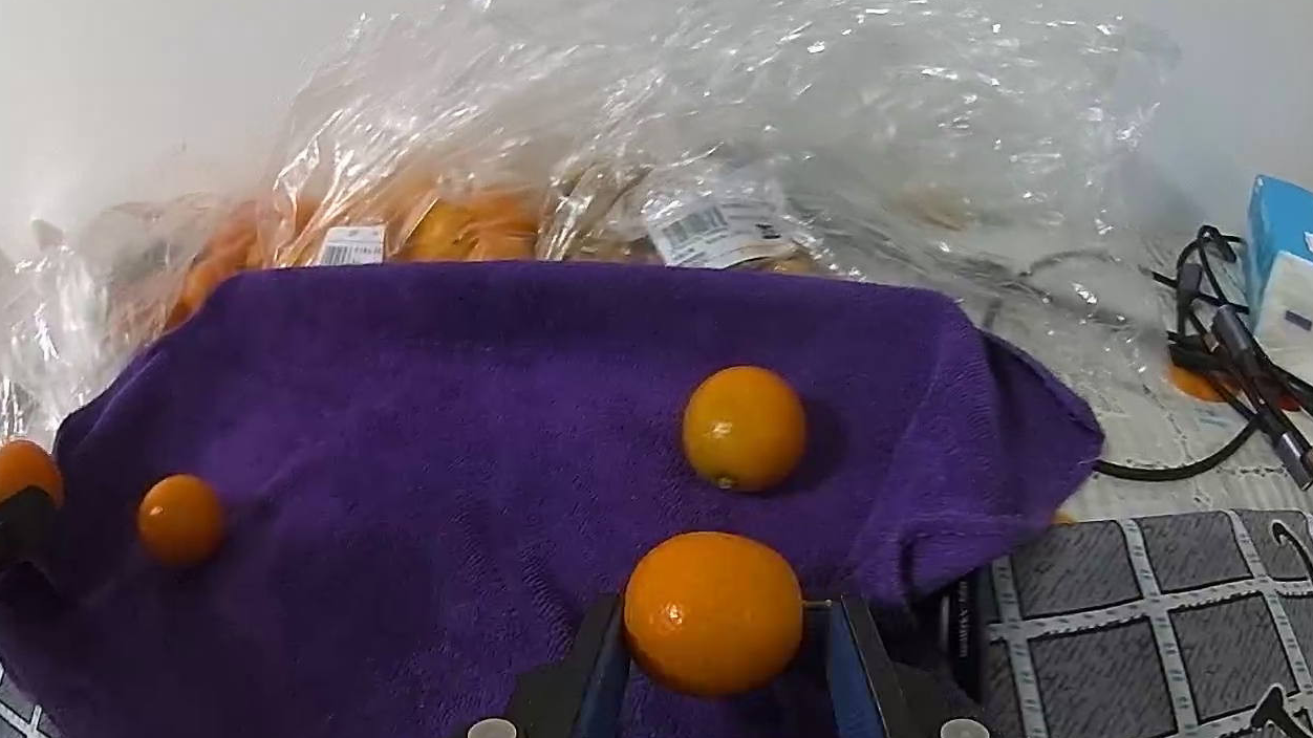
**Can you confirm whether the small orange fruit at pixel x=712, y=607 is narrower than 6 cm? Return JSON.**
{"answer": true}

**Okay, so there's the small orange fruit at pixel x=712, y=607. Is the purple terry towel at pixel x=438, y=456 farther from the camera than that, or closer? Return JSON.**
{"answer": "farther"}

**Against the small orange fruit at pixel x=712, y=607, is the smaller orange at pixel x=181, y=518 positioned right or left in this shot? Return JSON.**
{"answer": "left"}

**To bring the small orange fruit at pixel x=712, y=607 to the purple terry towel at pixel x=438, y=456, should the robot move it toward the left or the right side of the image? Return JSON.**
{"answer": "left"}

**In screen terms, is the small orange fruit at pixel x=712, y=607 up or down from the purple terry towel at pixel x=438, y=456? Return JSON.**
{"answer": "down"}

